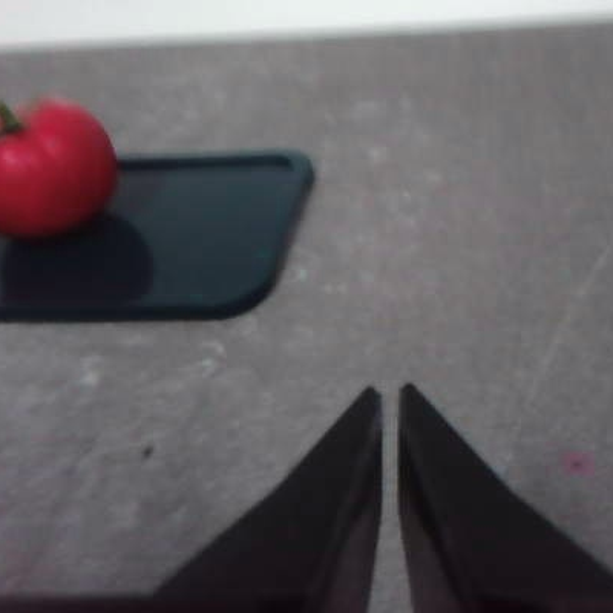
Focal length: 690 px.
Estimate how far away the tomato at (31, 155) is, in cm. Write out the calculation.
Actual span ≈ 6.8 cm
Edge pixels: (29, 107), (37, 236)
Apparent span = sqrt((37 - 29)^2 + (236 - 107)^2) = 129 px
Distance from the camera = focal length * actual span / apparent span = 690 * 6.8 / 129 = 36.4 cm
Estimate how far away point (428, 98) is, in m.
0.532
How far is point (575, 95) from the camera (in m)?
0.519
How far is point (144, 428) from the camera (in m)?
0.275
